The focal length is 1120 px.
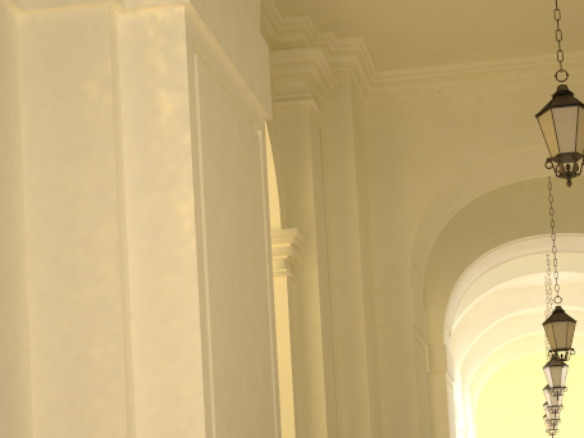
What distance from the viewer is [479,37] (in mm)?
12991

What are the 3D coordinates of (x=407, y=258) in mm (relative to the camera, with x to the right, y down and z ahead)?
(1365, 446, 13431)

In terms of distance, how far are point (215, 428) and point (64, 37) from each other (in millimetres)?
1773

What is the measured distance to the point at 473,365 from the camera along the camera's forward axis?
98.9 feet

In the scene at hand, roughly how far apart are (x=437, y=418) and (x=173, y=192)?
13.0m

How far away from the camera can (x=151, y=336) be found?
486 cm

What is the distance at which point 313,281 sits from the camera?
11770 mm

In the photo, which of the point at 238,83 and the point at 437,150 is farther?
the point at 437,150

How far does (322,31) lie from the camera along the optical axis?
503 inches

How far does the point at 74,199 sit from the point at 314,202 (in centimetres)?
710

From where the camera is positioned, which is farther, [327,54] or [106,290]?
[327,54]

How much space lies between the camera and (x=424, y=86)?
13.8 m

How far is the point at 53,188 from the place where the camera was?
16.4 feet

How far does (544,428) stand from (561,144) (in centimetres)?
3035

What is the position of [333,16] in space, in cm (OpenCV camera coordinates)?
(46, -208, 1243)

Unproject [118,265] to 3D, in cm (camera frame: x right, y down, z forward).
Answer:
(-72, 20, 486)

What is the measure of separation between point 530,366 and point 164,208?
116 ft

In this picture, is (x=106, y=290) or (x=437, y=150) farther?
(x=437, y=150)

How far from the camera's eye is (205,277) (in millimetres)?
5034

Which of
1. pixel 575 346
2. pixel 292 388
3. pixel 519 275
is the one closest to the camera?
pixel 292 388

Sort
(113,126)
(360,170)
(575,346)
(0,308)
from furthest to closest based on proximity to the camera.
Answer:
(575,346) > (360,170) > (113,126) > (0,308)

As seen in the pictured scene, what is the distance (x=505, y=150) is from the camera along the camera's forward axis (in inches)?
532

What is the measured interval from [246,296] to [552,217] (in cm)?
1281
